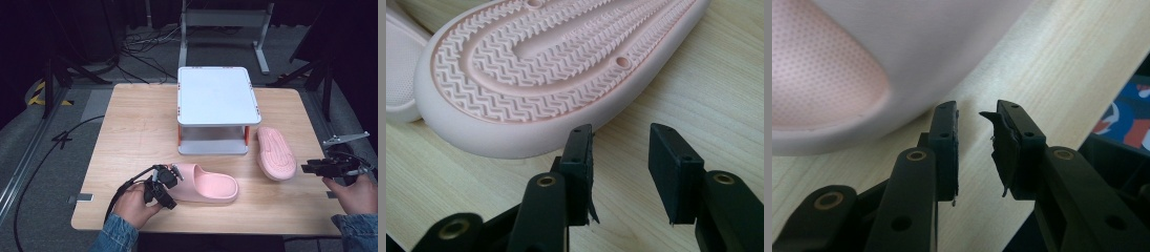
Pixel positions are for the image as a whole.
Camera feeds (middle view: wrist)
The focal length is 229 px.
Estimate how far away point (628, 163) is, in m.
0.202
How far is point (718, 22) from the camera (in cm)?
23.0
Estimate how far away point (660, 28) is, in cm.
16.0
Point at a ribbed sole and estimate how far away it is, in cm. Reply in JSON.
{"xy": [553, 58], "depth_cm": 12.6}
